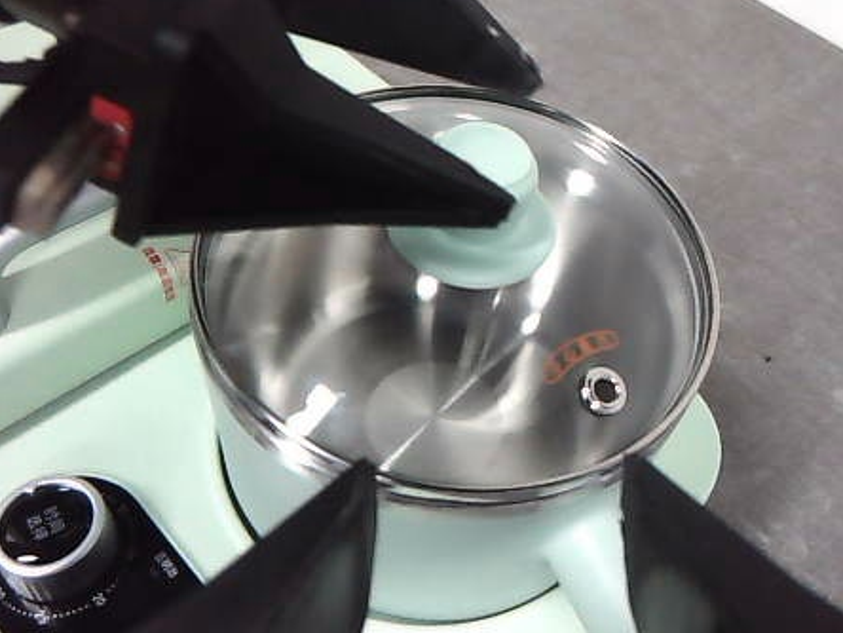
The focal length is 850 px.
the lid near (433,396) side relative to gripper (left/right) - Left.
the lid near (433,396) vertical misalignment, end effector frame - 0.08 meters down.
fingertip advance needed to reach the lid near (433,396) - 0.17 meters.
